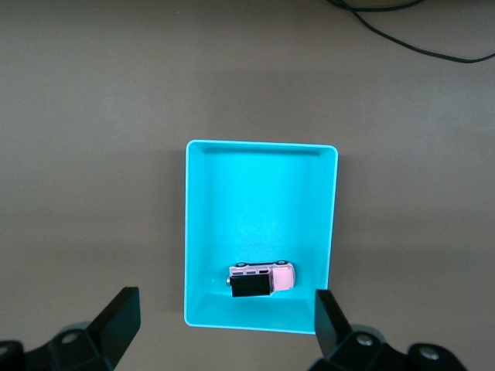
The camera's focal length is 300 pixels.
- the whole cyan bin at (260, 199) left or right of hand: right
